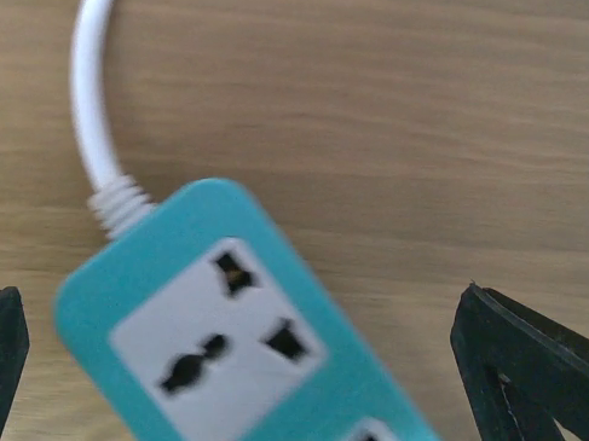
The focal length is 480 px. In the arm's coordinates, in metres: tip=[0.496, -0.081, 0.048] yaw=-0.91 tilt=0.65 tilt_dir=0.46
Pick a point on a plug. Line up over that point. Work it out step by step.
Plug: at (197, 320)
Going straight down, the gripper lands at: (239, 313)
Error right in the image ≈ -0.009 m
Error up in the image ≈ -0.002 m
Image right, in the arm's axes = (cos(yaw), sin(yaw)) = (cos(-0.91), sin(-0.91)) = (0.614, -0.790)
Image up, in the arm's axes = (-sin(yaw), cos(yaw)) = (0.790, 0.614)
Move = error right * image right + error up * image up = -0.009 * (0.614, -0.790) + (-0.002) * (0.790, 0.614) = (-0.007, 0.006) m
Goal = tip + move = (0.496, -0.081) + (-0.007, 0.006) = (0.489, -0.075) m
Length of the move = sqrt((-0.007)^2 + 0.006^2) = 0.009 m
Already lined up (within 0.02 m)? 0.009 < 0.02, so yes
